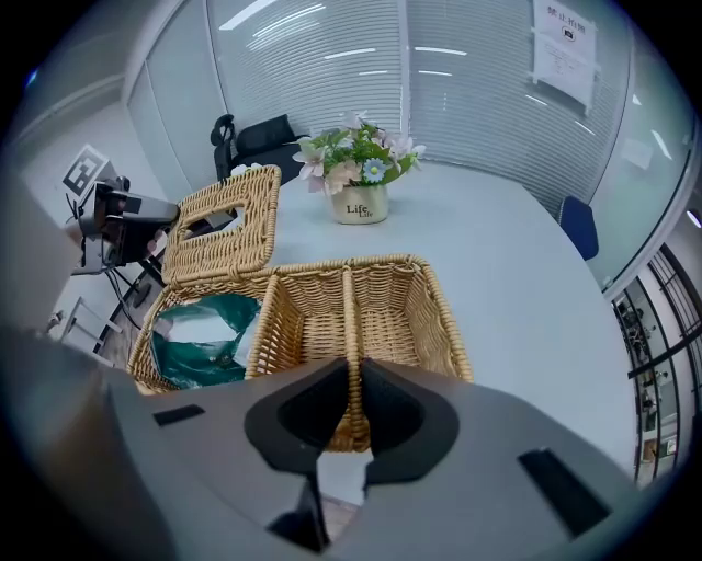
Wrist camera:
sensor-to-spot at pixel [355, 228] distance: 32 cm.
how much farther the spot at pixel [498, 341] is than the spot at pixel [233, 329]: 3 cm.
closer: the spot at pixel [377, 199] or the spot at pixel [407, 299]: The spot at pixel [407, 299].
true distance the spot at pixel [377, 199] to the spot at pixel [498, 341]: 29 cm.
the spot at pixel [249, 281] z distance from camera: 15 cm.
